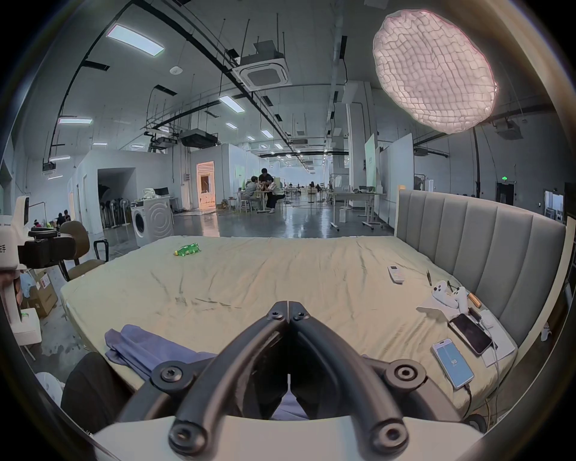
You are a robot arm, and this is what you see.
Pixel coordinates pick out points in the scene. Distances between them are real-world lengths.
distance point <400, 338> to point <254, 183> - 232.9 inches
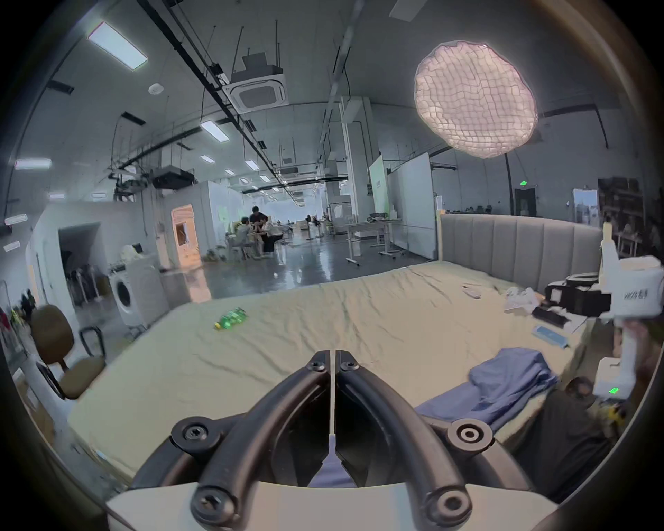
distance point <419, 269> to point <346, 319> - 29.5 inches
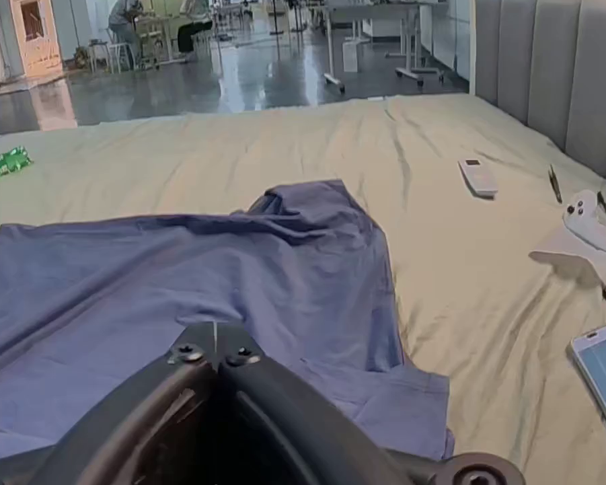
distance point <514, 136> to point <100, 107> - 149.1 inches
